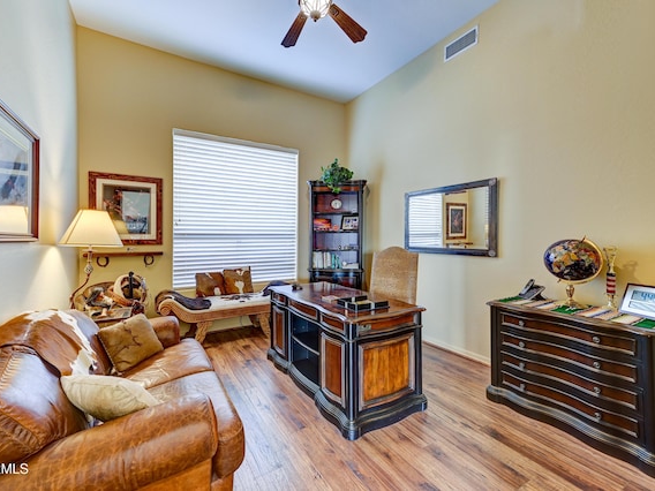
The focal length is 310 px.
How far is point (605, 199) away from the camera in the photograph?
2.43 m

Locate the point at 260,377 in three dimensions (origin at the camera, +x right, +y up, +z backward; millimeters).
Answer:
(-640, -1239, -2868)

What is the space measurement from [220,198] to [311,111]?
2071 millimetres

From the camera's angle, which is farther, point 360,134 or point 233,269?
point 360,134

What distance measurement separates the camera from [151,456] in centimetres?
101

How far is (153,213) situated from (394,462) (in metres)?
3.58

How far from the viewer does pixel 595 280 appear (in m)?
2.48

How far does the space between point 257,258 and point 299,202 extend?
1.10 m

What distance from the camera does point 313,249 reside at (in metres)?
4.54

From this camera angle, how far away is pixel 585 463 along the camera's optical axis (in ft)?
6.01

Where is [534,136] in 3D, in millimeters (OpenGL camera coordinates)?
(1853, 981, -2846)

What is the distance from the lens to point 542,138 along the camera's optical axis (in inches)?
110

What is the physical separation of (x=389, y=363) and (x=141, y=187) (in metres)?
3.43

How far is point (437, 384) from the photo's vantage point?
279 centimetres

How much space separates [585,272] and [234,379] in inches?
116

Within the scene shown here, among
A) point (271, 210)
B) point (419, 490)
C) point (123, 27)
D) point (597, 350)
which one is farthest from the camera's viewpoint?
point (271, 210)

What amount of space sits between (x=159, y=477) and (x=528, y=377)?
242 cm

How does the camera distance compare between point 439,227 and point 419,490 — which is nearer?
point 419,490

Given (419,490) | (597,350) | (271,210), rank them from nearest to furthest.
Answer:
(419,490)
(597,350)
(271,210)

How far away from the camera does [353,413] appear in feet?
6.67

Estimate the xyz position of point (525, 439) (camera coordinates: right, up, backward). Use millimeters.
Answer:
(1267, -1250, -2034)

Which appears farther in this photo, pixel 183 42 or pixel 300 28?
pixel 183 42

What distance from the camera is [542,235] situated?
9.16ft
